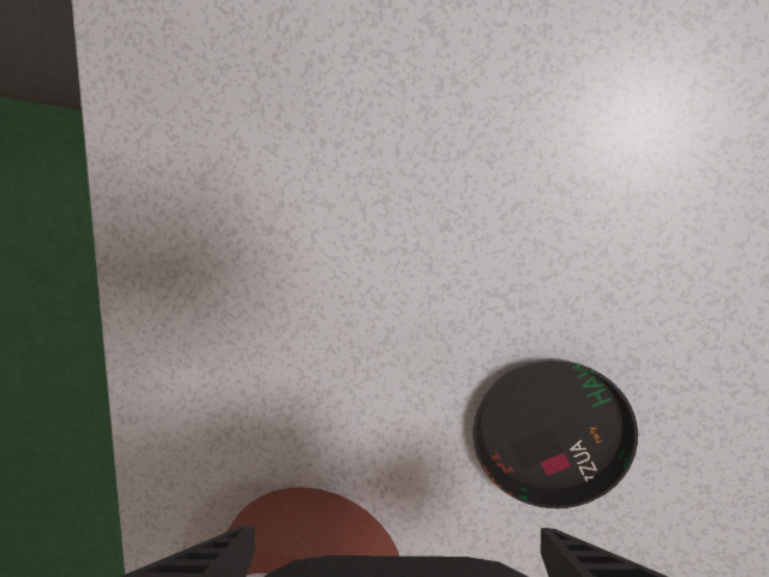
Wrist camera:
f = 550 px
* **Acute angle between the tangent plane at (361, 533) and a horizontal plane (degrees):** 90
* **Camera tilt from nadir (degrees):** 15
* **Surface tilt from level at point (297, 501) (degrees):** 90
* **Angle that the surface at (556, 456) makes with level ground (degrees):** 0
